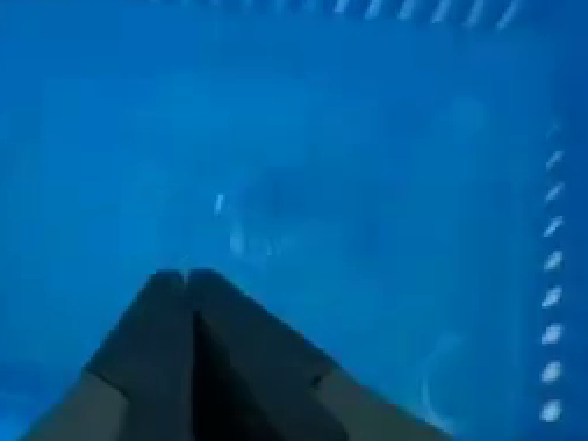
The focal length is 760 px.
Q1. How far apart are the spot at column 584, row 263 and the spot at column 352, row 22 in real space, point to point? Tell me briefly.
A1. Around 8 cm, point to point.

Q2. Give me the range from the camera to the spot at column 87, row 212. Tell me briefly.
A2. About 17 cm.

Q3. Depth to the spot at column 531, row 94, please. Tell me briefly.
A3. 19 cm.

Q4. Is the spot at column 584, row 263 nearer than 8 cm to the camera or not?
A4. no

